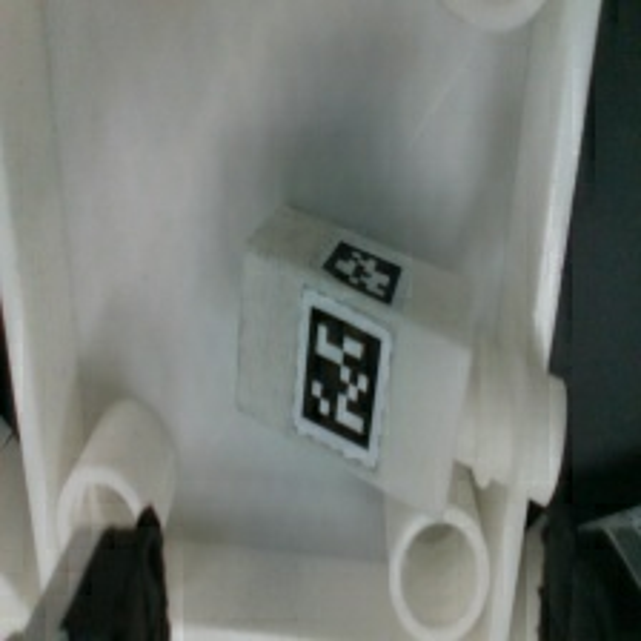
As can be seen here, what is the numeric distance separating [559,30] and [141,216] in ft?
0.436

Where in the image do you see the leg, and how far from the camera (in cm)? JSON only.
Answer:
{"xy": [121, 462], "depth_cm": 15.8}

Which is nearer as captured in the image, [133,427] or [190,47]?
[190,47]

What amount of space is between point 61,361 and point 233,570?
79 millimetres

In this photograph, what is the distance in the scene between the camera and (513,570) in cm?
15.3

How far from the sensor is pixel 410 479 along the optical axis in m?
0.125

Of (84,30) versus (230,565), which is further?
(230,565)

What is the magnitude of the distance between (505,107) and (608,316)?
0.059 m

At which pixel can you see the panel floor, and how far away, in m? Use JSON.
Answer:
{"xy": [158, 230], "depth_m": 0.159}

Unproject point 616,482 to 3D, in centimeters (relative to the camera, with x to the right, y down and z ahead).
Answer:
(11.3, 3.6, 17.5)

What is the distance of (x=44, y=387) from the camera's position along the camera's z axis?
0.152m

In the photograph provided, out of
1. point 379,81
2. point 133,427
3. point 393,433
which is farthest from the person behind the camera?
point 133,427

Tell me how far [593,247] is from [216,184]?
130 mm

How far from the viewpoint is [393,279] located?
0.132 metres

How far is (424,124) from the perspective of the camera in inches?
5.77

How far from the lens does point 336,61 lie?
143 mm

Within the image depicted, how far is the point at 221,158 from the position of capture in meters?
0.152

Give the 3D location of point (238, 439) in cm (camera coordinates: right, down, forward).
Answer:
(-3.4, 2.7, 17.6)

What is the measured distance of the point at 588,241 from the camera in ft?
0.509
